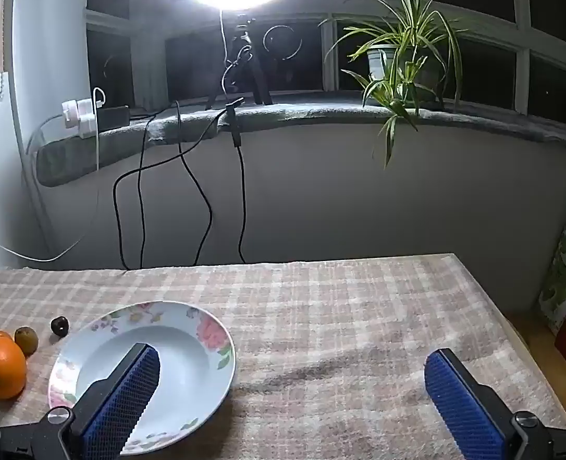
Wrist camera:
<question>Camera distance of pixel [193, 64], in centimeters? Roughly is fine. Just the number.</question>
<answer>115</answer>
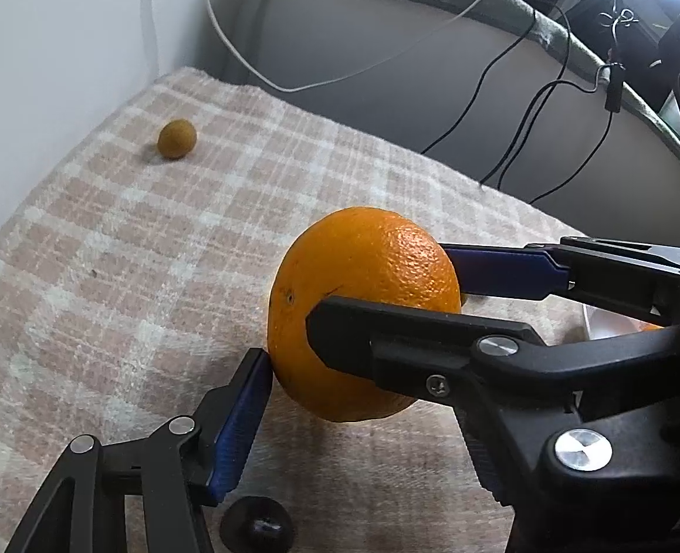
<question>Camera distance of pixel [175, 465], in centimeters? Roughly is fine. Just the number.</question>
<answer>6</answer>
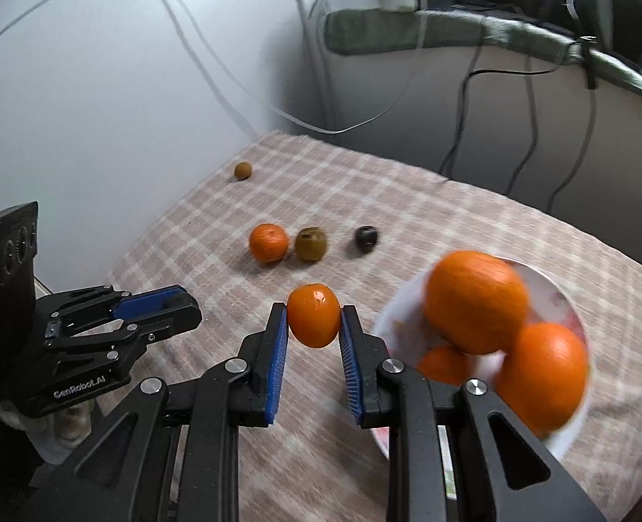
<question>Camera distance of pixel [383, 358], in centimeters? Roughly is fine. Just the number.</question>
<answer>9</answer>
